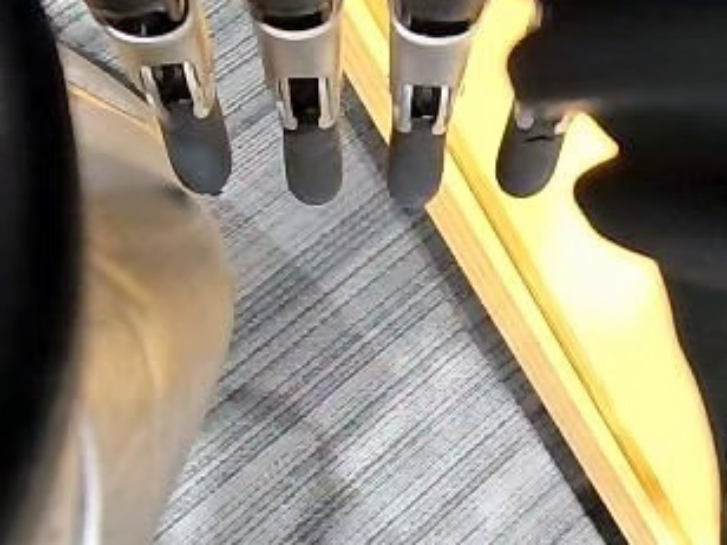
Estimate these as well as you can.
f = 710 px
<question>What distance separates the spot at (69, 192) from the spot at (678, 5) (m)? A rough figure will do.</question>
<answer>around 0.07 m</answer>
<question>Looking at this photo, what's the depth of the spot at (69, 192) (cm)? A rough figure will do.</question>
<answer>around 9 cm</answer>
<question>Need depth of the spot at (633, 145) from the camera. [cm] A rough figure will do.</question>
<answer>around 7 cm</answer>
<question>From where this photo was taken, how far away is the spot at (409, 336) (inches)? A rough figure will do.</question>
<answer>around 24 in</answer>
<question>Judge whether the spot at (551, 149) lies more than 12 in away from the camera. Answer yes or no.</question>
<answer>no</answer>
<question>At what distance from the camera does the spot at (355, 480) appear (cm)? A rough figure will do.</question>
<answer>around 60 cm</answer>
